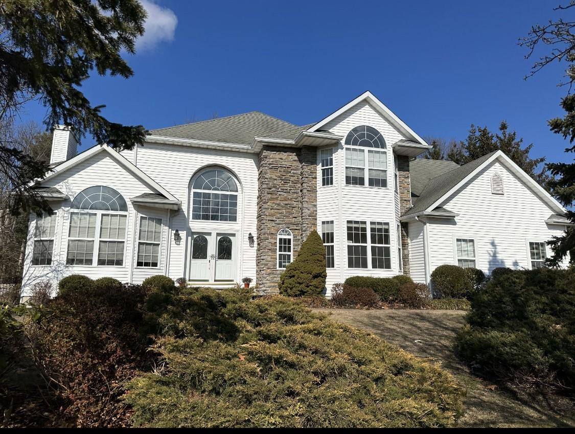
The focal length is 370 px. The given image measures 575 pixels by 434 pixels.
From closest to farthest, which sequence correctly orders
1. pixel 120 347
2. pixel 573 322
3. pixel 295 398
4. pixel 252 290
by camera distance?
pixel 295 398, pixel 120 347, pixel 573 322, pixel 252 290

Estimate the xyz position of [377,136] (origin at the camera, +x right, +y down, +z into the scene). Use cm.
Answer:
(383, -342, 1591)

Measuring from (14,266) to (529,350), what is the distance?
1644 cm

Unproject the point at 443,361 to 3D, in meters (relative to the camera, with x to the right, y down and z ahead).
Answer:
(2.67, 2.47, 6.39)

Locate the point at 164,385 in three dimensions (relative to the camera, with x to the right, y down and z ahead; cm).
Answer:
(-131, 178, 396)

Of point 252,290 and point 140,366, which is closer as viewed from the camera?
point 140,366

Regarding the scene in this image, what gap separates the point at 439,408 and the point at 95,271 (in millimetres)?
12458

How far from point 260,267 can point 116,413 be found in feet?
36.8

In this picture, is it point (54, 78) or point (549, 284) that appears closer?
point (54, 78)

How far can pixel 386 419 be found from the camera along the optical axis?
11.0 ft

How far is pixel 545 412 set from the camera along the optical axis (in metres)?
4.62

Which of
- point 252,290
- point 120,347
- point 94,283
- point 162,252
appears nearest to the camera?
point 120,347

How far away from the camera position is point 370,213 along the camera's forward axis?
15.2m

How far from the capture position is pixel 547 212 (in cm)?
1703

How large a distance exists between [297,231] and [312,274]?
90.7 inches

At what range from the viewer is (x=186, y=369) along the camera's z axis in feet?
13.1

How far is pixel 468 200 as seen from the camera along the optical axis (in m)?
16.2

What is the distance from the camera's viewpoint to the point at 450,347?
282 inches

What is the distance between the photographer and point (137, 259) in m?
13.7

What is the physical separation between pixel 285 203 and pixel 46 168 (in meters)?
10.3

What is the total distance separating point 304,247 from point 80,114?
9963 mm

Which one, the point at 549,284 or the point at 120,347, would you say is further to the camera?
the point at 549,284

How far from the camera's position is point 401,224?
16.5 meters
